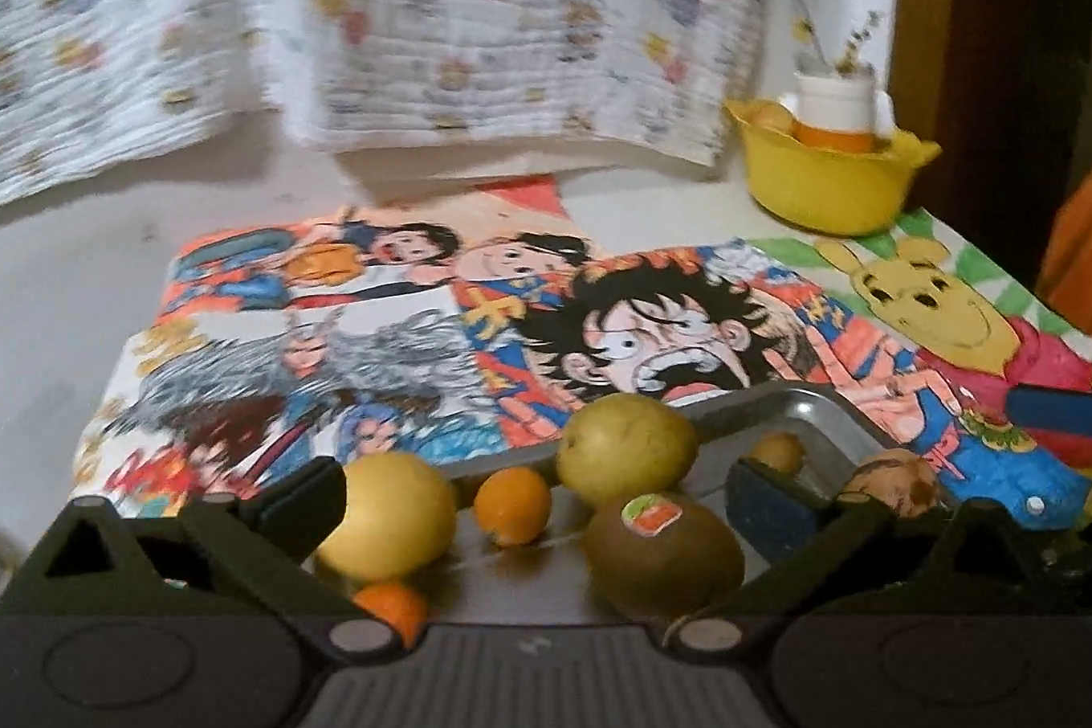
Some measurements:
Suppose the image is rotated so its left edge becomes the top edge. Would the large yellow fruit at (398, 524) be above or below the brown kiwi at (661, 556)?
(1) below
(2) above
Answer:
(2) above
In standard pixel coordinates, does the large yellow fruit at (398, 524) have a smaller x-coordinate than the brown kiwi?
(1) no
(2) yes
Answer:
(2) yes
